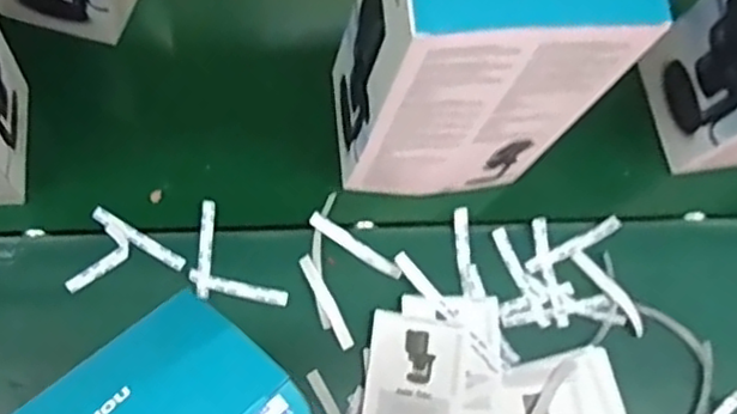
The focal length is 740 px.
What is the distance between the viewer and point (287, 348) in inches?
23.79

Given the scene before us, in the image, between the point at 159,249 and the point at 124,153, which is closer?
the point at 159,249

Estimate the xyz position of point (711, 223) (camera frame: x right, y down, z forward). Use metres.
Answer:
(0.284, 0.019, 0.725)

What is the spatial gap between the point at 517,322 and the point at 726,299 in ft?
0.65

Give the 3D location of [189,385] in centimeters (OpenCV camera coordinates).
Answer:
(-7.4, 7.4, 29.3)

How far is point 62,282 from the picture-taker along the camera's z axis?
580 mm

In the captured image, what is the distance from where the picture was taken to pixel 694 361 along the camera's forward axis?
0.66m

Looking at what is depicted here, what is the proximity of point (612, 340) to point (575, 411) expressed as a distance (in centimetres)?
7.7

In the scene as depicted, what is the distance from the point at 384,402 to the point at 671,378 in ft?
0.78

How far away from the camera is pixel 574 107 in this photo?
1.867 feet

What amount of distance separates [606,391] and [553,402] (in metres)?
0.05

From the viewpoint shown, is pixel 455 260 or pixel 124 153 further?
pixel 124 153

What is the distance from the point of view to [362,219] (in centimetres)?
65.8

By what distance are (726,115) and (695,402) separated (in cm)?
22.8

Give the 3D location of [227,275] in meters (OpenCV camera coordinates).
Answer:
(-0.121, 0.058, 0.613)

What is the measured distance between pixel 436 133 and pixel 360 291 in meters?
0.14

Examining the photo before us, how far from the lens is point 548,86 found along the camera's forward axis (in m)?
0.54

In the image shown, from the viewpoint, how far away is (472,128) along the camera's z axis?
0.57 meters

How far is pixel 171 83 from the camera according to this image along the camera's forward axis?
0.83 metres

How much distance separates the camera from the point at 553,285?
26.22 inches
